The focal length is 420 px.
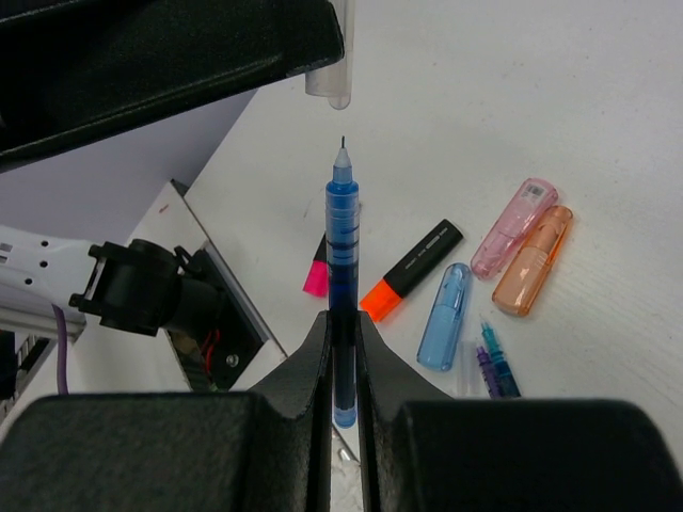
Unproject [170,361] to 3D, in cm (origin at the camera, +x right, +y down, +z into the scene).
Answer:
(-22.5, 12.3, 52.2)

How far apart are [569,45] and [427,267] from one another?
0.727ft

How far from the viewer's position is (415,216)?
0.382m

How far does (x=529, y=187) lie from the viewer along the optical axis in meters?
0.312

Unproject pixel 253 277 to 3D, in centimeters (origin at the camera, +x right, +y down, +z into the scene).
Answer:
(-11.2, 1.8, 48.9)

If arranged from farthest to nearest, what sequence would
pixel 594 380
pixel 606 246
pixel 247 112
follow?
1. pixel 247 112
2. pixel 606 246
3. pixel 594 380

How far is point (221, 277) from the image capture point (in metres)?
0.508

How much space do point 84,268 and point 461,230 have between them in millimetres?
335

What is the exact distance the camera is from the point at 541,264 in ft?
0.951

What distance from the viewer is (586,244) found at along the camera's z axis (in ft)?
0.947

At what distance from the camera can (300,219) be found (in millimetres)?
475

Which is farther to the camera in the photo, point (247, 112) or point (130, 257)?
point (247, 112)

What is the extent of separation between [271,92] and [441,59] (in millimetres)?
276

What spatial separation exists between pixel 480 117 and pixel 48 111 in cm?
35.5

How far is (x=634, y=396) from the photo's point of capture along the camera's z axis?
245 millimetres

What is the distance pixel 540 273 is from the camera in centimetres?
29.0

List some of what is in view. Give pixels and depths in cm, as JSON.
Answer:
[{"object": "pen", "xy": [342, 228], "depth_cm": 11.9}]

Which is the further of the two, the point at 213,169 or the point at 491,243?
the point at 213,169
